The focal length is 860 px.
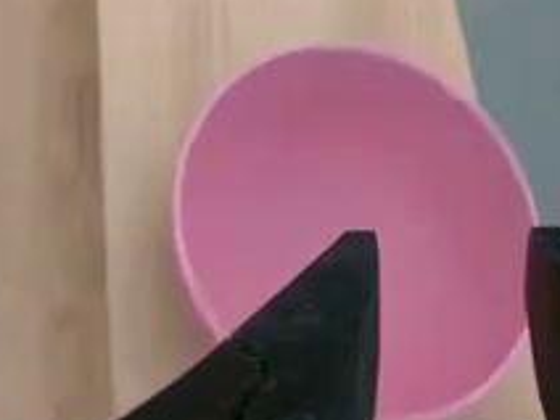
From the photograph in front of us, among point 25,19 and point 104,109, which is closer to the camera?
point 104,109

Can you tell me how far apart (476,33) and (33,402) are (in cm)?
146.8

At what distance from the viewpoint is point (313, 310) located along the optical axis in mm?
82

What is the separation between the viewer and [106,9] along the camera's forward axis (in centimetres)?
39.4

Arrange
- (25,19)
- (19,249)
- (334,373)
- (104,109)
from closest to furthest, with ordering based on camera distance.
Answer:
(334,373), (104,109), (19,249), (25,19)

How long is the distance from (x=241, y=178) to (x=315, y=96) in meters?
0.04

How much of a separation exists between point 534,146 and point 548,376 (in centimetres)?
168.2

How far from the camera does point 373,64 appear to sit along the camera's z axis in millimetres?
344

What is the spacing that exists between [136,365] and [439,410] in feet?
0.39

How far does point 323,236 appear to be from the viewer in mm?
384

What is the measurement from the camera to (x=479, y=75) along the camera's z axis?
1.71 meters

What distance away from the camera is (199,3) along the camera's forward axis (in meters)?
0.41

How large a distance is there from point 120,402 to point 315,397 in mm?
288

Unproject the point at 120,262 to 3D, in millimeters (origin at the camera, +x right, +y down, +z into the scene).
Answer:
(-63, 20, 359)

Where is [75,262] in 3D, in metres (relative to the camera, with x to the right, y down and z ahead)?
(-0.114, 0.028, 0.502)

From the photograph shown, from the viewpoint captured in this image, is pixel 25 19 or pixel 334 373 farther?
pixel 25 19

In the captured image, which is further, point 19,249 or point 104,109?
point 19,249

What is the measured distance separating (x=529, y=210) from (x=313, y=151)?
0.10 m

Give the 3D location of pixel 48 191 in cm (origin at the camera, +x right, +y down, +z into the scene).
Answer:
(-13.1, -1.2, 51.0)

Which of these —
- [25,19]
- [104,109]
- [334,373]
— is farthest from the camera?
[25,19]

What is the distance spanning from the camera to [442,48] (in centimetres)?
45.0

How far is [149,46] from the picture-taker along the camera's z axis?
39.5 centimetres

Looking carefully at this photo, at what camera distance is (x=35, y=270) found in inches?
19.41
